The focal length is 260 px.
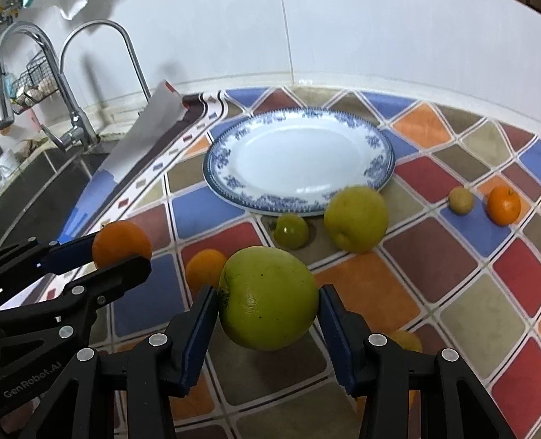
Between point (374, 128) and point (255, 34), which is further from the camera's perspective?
point (255, 34)

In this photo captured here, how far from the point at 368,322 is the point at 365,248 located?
0.053 m

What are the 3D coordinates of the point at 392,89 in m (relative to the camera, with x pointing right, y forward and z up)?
(0.180, 0.313, 0.191)

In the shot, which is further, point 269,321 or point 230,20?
point 230,20

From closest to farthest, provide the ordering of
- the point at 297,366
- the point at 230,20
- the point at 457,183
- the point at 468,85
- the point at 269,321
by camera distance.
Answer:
the point at 269,321 → the point at 297,366 → the point at 457,183 → the point at 468,85 → the point at 230,20

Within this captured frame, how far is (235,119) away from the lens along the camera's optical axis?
0.394 m

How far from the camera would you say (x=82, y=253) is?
13.5 cm

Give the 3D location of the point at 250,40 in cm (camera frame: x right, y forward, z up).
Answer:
(-3.1, 33.2, 28.0)

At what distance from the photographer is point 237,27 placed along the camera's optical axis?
31.9 cm

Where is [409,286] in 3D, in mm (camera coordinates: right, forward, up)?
(104, 168, -50)

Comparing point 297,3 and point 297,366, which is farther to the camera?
point 297,3

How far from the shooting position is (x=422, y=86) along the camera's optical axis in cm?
29.5

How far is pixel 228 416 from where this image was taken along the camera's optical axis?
124 millimetres

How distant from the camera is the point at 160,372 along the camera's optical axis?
6.1 centimetres

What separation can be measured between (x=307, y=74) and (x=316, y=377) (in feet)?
1.271

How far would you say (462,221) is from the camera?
0.197m

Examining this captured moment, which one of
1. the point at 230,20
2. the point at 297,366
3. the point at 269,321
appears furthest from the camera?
the point at 230,20

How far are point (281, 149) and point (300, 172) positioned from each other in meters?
0.051

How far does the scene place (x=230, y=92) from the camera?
38.5 centimetres

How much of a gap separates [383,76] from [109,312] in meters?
0.441

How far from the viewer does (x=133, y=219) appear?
10.31 inches

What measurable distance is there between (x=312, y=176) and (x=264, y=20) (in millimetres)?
259

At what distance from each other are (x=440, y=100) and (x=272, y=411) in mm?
412
